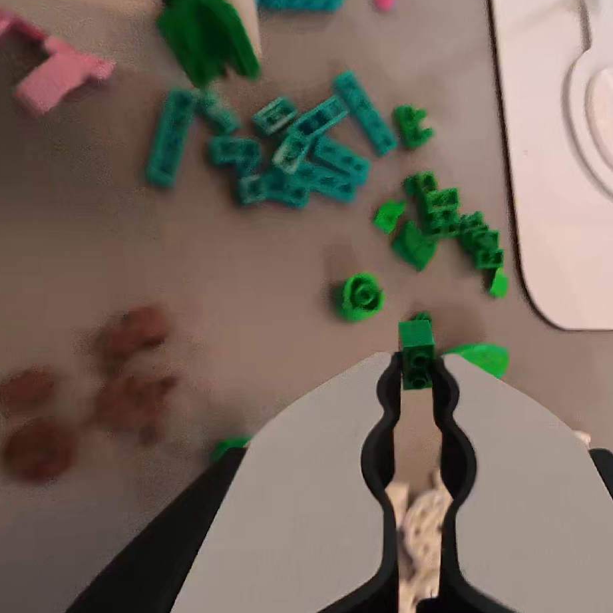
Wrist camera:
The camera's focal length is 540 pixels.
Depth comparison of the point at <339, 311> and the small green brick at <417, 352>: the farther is the point at <339, 311>.
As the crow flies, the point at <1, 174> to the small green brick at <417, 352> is 5.0 inches.
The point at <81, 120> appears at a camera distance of 7.5 inches.
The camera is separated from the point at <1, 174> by 7.0 inches.
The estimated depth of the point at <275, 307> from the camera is 7.7 inches.
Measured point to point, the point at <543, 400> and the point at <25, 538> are 8.0 inches apart.
